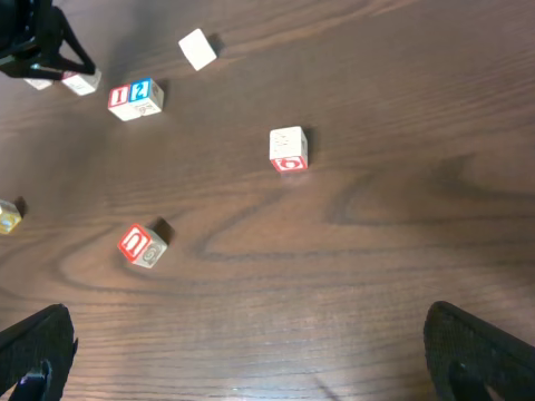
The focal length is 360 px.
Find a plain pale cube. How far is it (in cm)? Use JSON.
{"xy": [197, 50], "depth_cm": 43.1}
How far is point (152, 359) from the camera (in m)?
0.340
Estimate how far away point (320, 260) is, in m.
0.313
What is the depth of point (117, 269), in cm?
39.0
